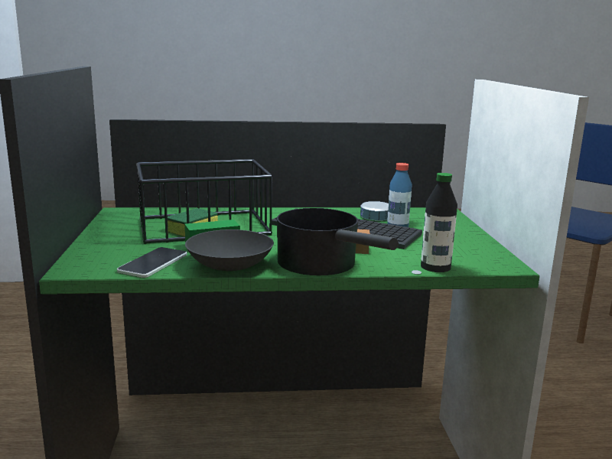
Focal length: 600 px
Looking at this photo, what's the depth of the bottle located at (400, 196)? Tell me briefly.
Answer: Around 4.9 feet.
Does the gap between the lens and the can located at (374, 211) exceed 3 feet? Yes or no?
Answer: Yes
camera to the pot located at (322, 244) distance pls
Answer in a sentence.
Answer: It's 3.9 feet away.
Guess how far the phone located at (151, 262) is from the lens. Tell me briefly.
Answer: Approximately 4.0 feet.
